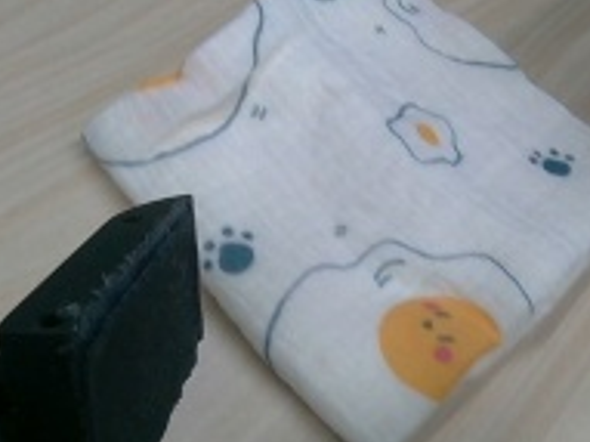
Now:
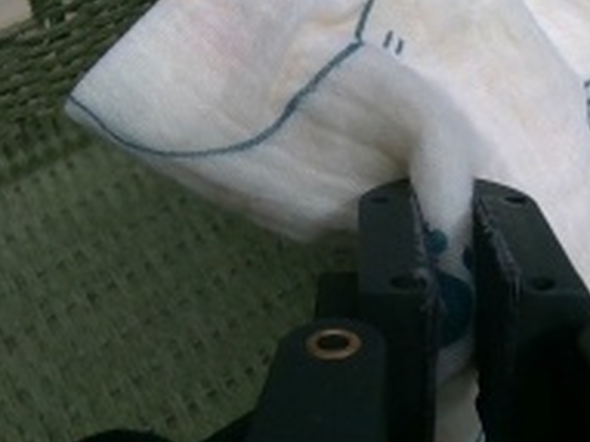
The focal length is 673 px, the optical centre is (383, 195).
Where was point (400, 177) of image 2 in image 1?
moved
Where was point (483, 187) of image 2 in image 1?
moved
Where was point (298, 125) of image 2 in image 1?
moved
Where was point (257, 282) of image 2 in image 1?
out of view
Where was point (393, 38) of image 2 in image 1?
moved
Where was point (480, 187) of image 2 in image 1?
moved
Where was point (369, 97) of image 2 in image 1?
moved
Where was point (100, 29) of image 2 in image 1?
out of view
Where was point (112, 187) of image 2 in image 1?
out of view
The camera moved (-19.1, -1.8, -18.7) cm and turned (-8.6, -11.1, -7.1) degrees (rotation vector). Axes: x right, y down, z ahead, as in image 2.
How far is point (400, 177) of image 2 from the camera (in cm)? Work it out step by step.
Match in image 1: it moved, so can't triangulate
Estimated depth ≈ 10.4 cm
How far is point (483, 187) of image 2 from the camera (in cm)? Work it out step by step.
Match in image 1: it moved, so can't triangulate
Estimated depth ≈ 10.4 cm
